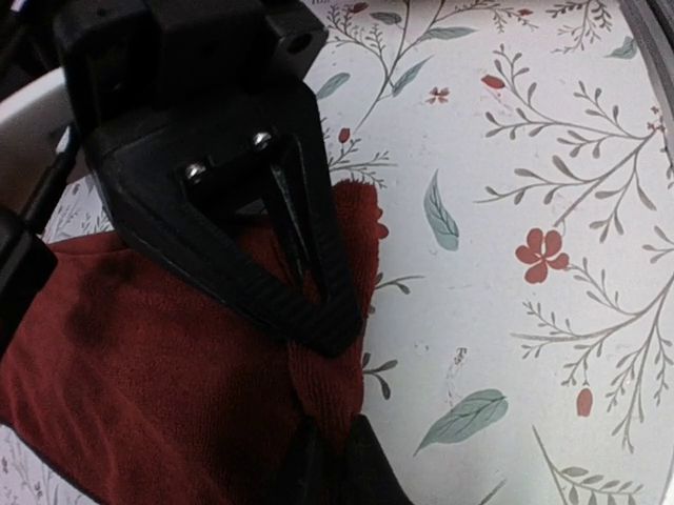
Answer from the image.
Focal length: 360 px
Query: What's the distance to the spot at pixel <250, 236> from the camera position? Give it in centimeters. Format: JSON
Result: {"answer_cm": 13.9}
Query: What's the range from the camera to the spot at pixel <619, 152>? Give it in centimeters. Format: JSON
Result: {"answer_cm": 10.2}
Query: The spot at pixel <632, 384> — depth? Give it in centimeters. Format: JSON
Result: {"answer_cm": 7.7}
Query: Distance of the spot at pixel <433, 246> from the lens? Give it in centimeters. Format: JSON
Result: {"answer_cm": 11.9}
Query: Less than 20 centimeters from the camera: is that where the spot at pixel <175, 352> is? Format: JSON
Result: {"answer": true}
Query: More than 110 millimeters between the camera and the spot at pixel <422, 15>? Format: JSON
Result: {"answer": true}
